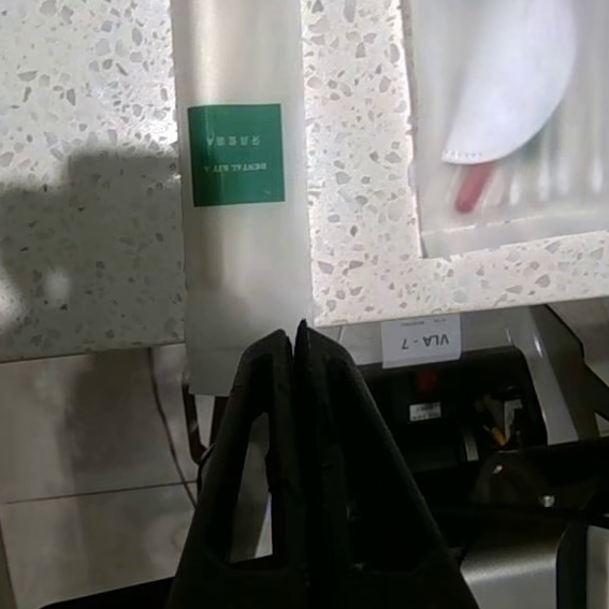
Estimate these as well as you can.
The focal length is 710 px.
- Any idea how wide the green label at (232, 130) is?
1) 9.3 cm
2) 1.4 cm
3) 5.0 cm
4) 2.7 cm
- 4
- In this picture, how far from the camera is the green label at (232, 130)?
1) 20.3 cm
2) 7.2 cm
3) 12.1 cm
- 1
